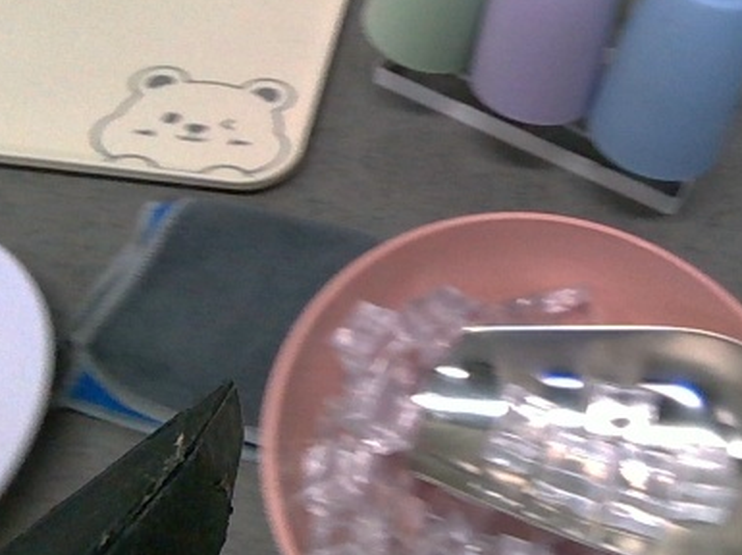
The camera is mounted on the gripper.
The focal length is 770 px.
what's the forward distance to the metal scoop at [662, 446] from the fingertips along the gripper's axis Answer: 5.0 in or so.
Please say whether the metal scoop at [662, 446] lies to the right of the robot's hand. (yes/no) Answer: Yes
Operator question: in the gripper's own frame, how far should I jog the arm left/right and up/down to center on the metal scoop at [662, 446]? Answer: It's 2.3 in right and 5.5 in down in the gripper's frame.
